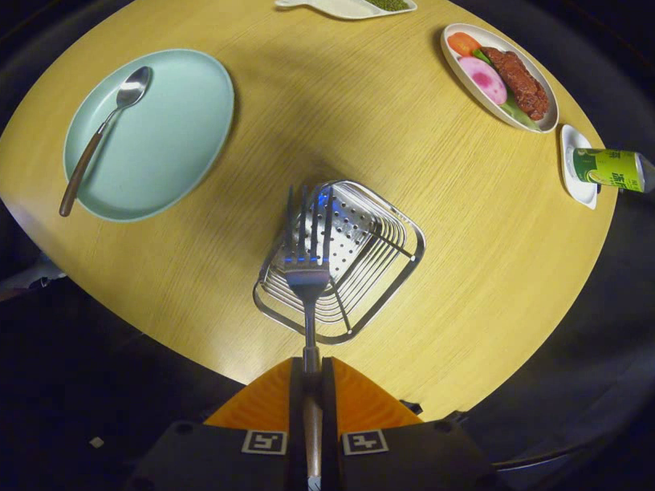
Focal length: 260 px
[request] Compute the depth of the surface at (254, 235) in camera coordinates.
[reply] Around 23.5 centimeters.
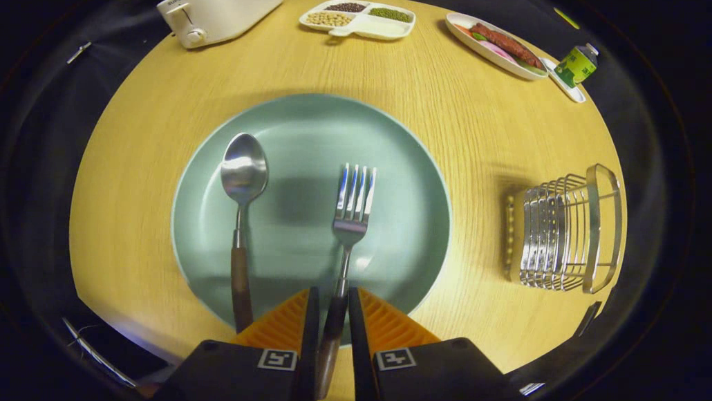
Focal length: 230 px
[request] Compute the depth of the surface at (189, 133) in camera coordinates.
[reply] Around 18.5 centimeters.
